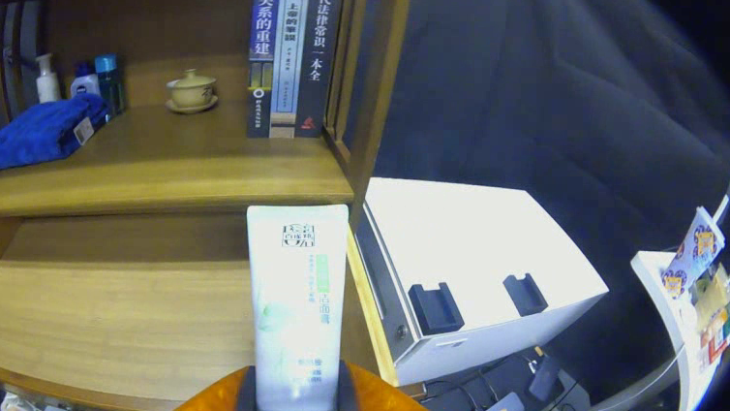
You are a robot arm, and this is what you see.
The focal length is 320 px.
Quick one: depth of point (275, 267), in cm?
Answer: Approx. 12.2 cm.
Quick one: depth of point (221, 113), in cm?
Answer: Approx. 43.9 cm.
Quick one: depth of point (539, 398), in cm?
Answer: Approx. 49.5 cm.
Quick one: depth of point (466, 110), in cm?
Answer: Approx. 99.2 cm.
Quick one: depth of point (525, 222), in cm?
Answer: Approx. 66.3 cm.
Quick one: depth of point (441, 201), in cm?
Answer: Approx. 63.8 cm.
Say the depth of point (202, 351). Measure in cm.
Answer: Approx. 25.3 cm.
